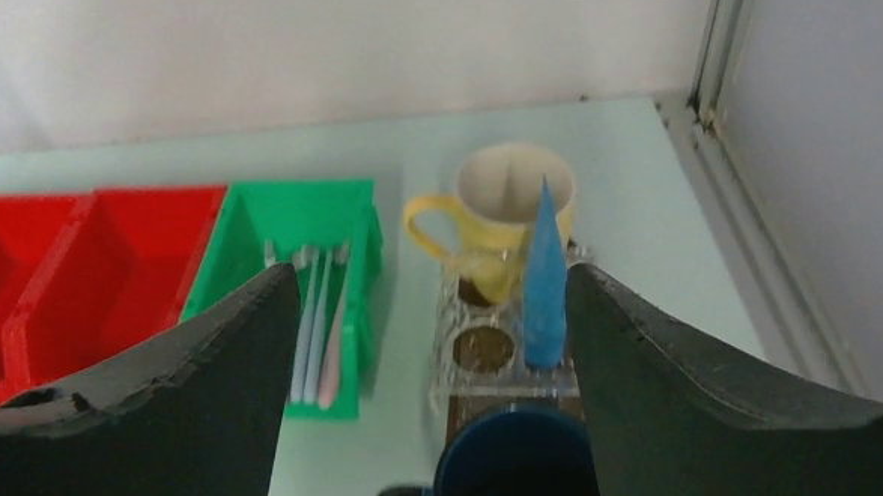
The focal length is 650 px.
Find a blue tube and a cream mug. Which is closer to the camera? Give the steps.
Blue tube: at (545, 272), depth: about 36.3 cm
Cream mug: at (515, 199), depth: about 47.2 cm
Compare the depths: 36.3 < 47.2
Answer: blue tube
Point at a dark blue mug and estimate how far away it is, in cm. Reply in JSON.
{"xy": [522, 492], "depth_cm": 35.2}
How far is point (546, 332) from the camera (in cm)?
36.9
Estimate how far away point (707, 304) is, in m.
0.50
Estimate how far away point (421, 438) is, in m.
0.44
